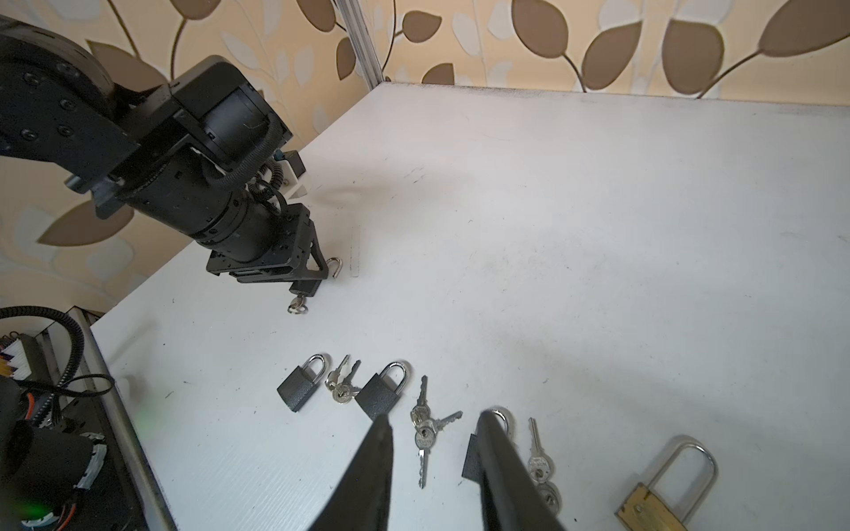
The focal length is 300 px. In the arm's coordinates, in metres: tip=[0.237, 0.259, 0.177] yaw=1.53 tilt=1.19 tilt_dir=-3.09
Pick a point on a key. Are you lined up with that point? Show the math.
Key: pixel (298, 305)
Spot straight below the gripper: (486, 488)
Offset right in the image: about -0.208 m
Offset up in the image: about 0.176 m
Image right, in the arm's axes = (cos(yaw), sin(yaw)) = (cos(1.53), sin(1.53)) = (0.041, 0.999)
Image up, in the arm's axes = (-sin(yaw), cos(yaw)) = (-0.999, 0.041)
Move = offset right * image right + offset up * image up = -0.208 * (0.041, 0.999) + 0.176 * (-0.999, 0.041) = (-0.184, -0.201) m
Goal = tip + move = (0.237, 0.259) + (-0.184, -0.201) = (0.053, 0.058) m
Length of the move = sqrt((-0.184)^2 + (-0.201)^2) = 0.273 m
Lined up (within 0.02 m)? 0.273 >= 0.02, so no
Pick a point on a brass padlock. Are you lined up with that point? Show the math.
Brass padlock: pixel (658, 497)
Spot straight below the gripper: (486, 488)
Offset right in the image: about 0.107 m
Offset up in the image: about -0.009 m
Image right, in the arm's axes = (cos(yaw), sin(yaw)) = (cos(1.53), sin(1.53)) = (0.041, 0.999)
Image up, in the arm's axes = (-sin(yaw), cos(yaw)) = (-0.999, 0.041)
Move = offset right * image right + offset up * image up = 0.107 * (0.041, 0.999) + (-0.009) * (-0.999, 0.041) = (0.013, 0.107) m
Goal = tip + move = (0.237, 0.259) + (0.013, 0.107) = (0.250, 0.366) m
Length of the move = sqrt(0.013^2 + 0.107^2) = 0.108 m
Lined up (within 0.02 m)? 0.108 >= 0.02, so no
